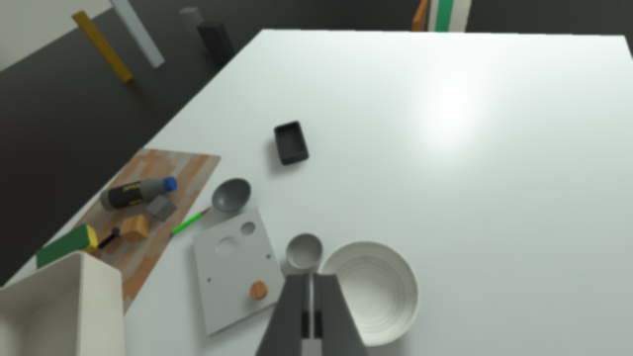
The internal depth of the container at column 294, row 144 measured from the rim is 0.6 inches.
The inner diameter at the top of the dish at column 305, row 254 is 2.2 inches.
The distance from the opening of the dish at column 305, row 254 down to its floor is 0.6 inches.
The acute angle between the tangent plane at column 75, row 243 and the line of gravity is 89 degrees.
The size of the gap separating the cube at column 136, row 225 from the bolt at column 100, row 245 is 0.7 inches.
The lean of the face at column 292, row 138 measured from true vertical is 90 degrees.
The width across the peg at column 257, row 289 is 1.0 inches.
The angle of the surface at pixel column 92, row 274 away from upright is 0 degrees.
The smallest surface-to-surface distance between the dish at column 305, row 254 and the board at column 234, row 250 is 0.6 inches.
